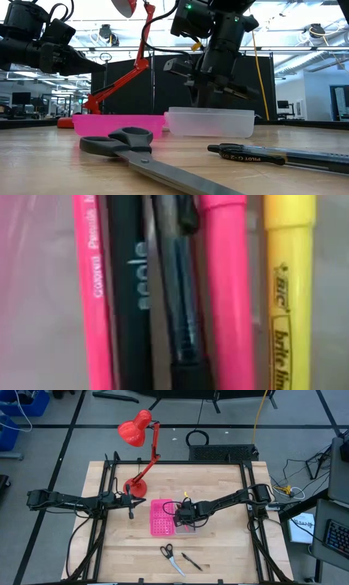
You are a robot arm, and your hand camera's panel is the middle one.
**Question:** Work out how far the dark pen at [129, 303] is from the camera's viewpoint.
**Answer:** 0.101m

**Question:** Roughly how far is the dark pen at [129, 303] from point [246, 359] in the actual scene?
**Answer:** 0.031m

**Question:** What depth does the camera see point [291, 279] at?
**Answer:** 0.094m

**Question:** Depth estimate for point [139, 223], please.
**Answer:** 0.101m

**Question:** I'm checking: point [246, 359] further than 0.2m from the camera?
**Answer:** no

**Question:** How far off is point [148, 275] from whoever took this picture?
**Answer:** 0.110m

**Question:** Along the viewing direction, how far away is point [249, 316]?
**Answer:** 0.097m

**Question:** How far does point [119, 319] lie from the point of view of this shot?
**Answer:** 0.101m

